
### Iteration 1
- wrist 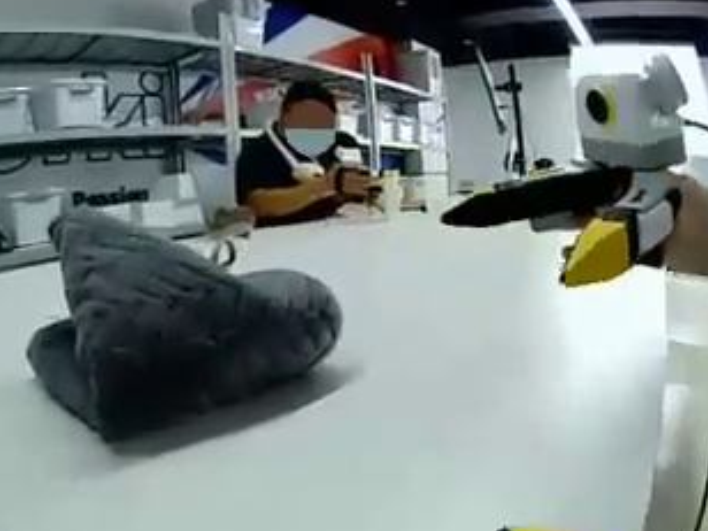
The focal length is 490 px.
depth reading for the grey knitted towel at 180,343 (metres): 0.25
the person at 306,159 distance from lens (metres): 1.85

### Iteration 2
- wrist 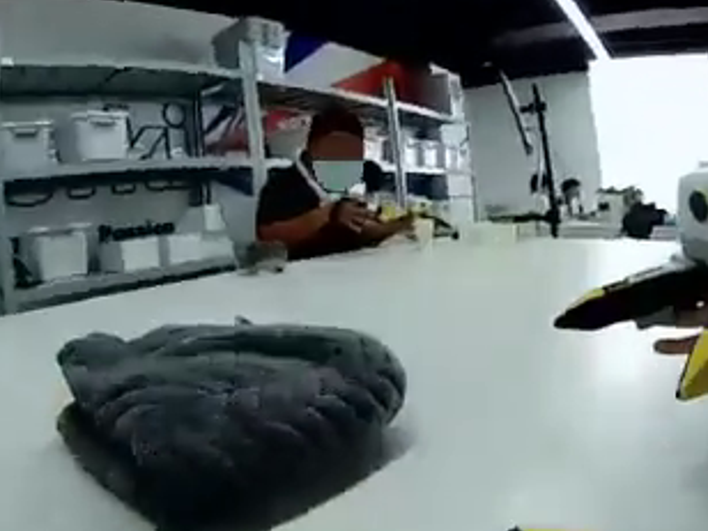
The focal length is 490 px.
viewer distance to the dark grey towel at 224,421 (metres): 0.21
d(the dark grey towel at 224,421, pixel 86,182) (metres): 3.19
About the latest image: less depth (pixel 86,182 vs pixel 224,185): pixel 86,182
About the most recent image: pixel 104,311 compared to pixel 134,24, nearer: pixel 104,311
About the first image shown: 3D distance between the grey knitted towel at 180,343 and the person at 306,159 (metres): 1.66
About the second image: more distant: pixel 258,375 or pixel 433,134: pixel 433,134
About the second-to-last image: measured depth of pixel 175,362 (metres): 0.24
